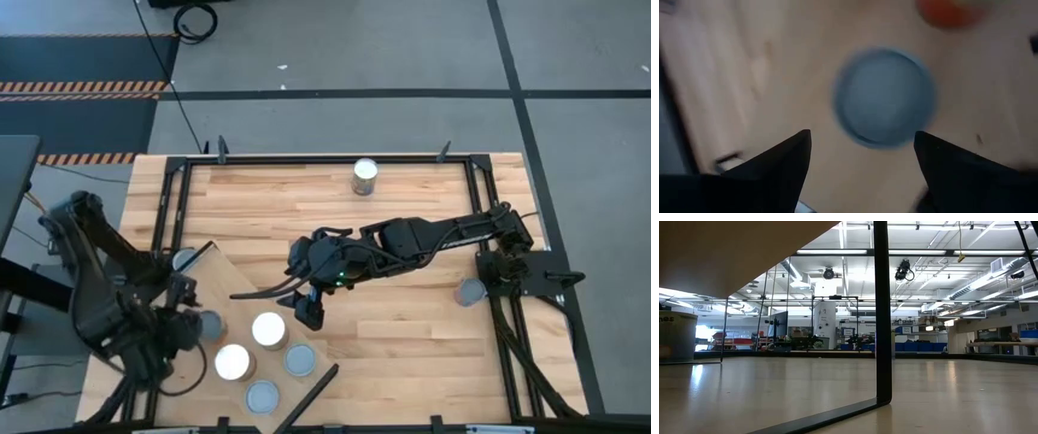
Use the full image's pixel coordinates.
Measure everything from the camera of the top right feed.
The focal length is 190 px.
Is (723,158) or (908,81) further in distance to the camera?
(723,158)

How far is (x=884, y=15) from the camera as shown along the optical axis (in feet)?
0.564

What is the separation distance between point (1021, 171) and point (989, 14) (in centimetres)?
23.4

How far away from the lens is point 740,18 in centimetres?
39.1

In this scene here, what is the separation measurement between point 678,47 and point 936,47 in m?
0.569

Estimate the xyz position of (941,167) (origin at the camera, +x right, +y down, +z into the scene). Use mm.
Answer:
(40, 26, 83)

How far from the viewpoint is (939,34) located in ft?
0.527

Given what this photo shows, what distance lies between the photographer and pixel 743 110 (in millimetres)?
416

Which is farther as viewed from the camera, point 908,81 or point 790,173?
point 908,81

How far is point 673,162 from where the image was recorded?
18.88 inches

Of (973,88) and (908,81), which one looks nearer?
(908,81)

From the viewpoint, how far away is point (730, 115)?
0.428m

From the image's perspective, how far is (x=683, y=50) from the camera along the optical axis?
1.471ft

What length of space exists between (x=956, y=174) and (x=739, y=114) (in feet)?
1.469

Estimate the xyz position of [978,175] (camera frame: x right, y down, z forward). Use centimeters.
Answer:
(4.3, 2.2, 6.3)

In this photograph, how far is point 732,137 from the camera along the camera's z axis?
0.434 meters

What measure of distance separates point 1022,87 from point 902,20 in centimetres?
22.6
